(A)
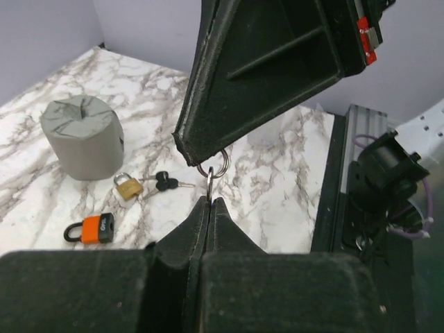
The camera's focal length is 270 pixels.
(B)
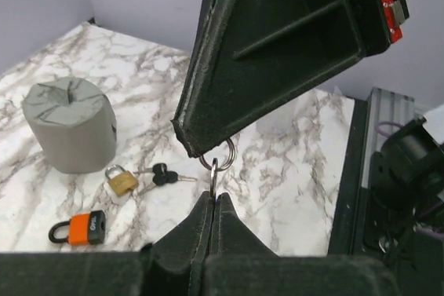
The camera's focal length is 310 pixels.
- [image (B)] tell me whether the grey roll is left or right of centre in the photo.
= left
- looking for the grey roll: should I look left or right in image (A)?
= left
